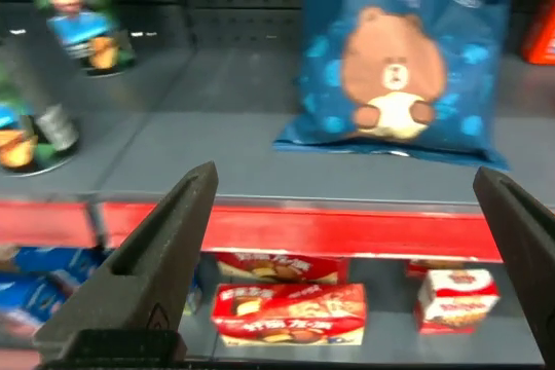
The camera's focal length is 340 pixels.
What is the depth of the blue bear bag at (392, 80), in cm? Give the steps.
Physical span ≈ 15.7 cm
Edge pixels: (299, 78), (494, 83)
Apparent span = √((494 - 299)² + (83 - 78)²) = 195 px
Distance from the camera = focal length · physical span / apparent span = 340 · 15.7 / 195 = 27.4 cm
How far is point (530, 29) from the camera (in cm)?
42.2
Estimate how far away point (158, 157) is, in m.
0.31
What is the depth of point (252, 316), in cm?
50.0
